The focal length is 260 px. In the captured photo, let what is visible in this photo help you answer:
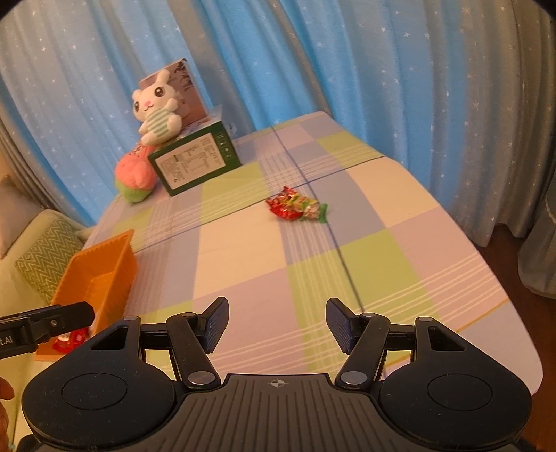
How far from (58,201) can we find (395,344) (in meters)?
1.77

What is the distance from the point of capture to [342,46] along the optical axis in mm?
645

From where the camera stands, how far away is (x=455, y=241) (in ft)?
0.93

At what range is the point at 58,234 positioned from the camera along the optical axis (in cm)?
101.8

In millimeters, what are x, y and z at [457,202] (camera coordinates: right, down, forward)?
(848, -181, 1009)

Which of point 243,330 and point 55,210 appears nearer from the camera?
point 243,330

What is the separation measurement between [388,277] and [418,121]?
0.78 metres

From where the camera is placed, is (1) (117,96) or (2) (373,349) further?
(1) (117,96)

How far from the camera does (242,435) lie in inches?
1.54

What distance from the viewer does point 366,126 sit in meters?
0.85

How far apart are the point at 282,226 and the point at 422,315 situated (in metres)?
0.25

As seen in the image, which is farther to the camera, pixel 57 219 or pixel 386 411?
pixel 57 219

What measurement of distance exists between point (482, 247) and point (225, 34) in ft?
4.68

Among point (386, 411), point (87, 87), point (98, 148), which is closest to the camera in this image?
point (386, 411)

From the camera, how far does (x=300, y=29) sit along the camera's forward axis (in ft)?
1.95

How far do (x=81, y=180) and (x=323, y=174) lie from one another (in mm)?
1350

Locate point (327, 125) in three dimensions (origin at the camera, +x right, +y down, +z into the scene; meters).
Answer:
(0.135, -0.309, 0.645)

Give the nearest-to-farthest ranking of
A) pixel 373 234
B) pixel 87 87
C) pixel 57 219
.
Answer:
pixel 373 234, pixel 87 87, pixel 57 219

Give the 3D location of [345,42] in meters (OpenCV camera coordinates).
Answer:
(0.216, -0.634, 0.635)

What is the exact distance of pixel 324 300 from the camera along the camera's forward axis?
0.977ft

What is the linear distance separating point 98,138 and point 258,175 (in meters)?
0.92

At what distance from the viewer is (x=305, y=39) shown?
0.62 m

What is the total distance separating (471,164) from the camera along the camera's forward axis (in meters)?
0.84
